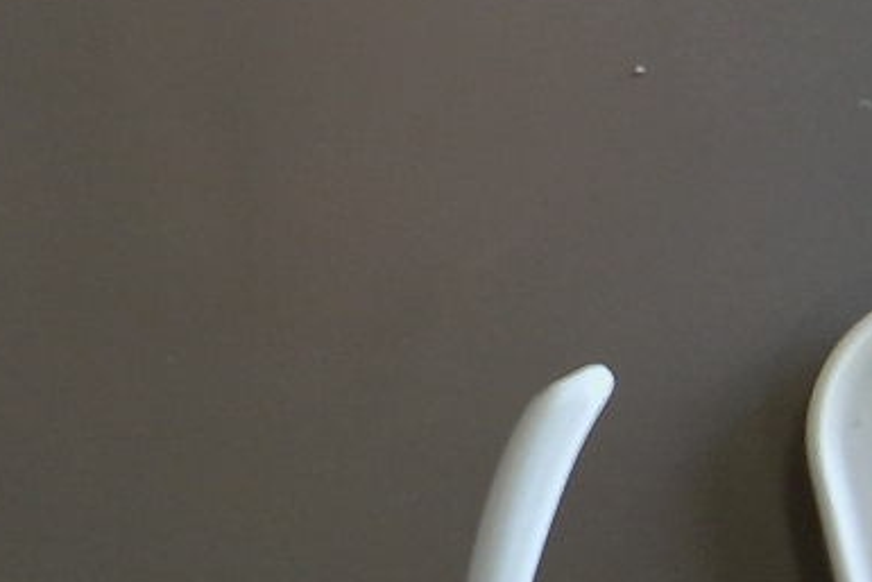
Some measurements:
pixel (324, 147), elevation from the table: 0.0 inches
